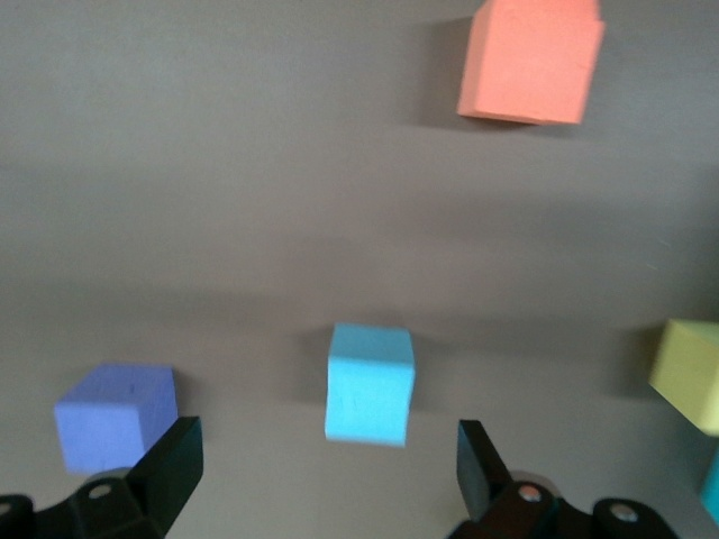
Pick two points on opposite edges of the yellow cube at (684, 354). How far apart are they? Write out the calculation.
True size ~ 7.1 cm
Opposite edges: (684, 320), (684, 416)
Size in the image = 416 - 320 = 96 px
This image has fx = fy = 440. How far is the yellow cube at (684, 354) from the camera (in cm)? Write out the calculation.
Depth = focal length * true size / size in the image = 440 * 7.1 / 96 = 32.5 cm
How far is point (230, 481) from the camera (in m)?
0.40
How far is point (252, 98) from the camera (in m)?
0.30
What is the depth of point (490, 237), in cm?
32.4
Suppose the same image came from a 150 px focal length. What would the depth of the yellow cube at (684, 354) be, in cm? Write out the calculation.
Depth = focal length * true size / size in the image = 150 * 7.1 / 96 = 11.1 cm
